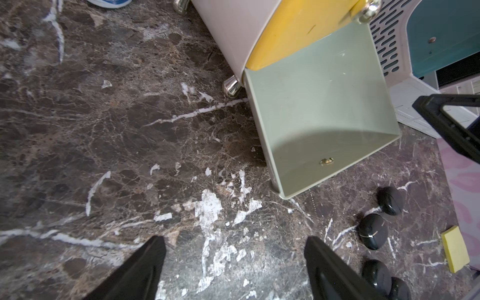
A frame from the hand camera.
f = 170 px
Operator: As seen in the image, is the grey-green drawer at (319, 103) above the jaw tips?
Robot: yes
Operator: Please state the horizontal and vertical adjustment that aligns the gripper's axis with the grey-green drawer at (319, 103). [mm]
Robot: right: 120mm, then up: 35mm
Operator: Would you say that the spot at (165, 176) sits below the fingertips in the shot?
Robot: no
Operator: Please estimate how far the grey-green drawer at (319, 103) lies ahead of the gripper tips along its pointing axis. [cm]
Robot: about 17.7cm
